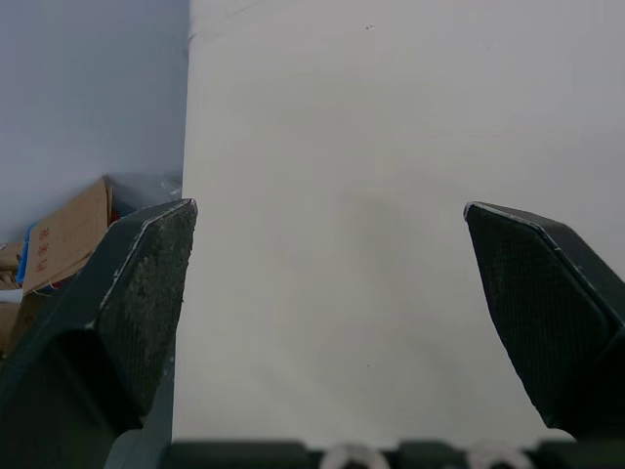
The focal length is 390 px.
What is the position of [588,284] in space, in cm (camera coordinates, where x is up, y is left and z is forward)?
(-0.8, -4.4, 6.0)

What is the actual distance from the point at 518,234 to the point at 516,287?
0.035ft

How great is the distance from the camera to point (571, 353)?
0.203ft

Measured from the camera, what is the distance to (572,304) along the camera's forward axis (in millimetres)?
62

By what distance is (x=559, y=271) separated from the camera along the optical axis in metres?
0.065

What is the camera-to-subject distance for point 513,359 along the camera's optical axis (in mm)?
78

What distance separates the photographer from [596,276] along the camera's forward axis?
0.204 feet

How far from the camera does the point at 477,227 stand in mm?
95

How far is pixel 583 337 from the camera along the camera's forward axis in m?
0.060

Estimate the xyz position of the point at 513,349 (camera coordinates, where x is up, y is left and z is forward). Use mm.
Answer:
(-24, -41, 78)

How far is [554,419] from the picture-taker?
67 millimetres

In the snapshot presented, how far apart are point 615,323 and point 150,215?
82mm

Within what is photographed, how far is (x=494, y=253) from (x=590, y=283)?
26mm

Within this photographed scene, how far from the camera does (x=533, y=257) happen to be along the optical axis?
71 mm

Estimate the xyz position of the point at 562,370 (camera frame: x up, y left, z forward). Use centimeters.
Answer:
(-2.3, -4.2, 6.4)
